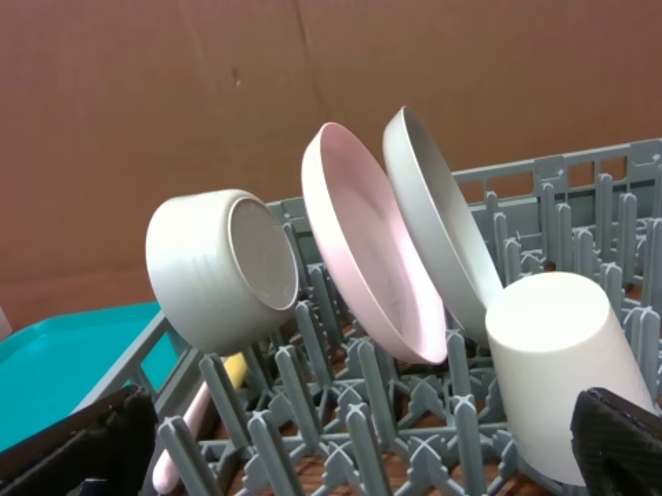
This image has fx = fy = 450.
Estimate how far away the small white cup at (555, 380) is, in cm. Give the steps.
Real span ≈ 6.2 cm
Edges: (503, 403), (629, 349)
Span in the image = √((629 - 503)² + (403 - 349)²) = 137 px
Depth = focal length × real span / span in the image = 450 × 6.2 / 137 = 20.4 cm
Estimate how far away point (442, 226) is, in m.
0.24
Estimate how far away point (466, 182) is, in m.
0.48
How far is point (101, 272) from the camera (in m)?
0.74
